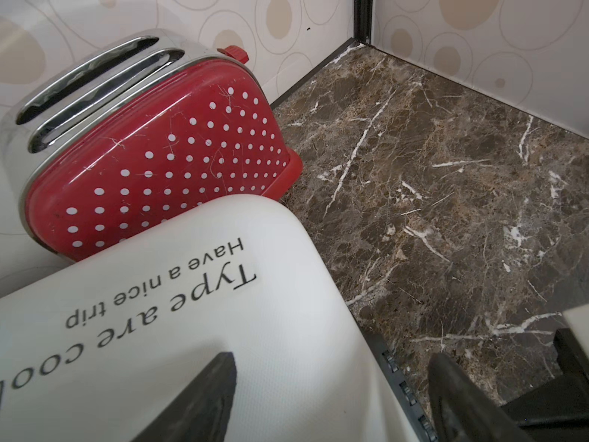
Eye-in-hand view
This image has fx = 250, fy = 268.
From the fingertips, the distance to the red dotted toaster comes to 23.5cm.
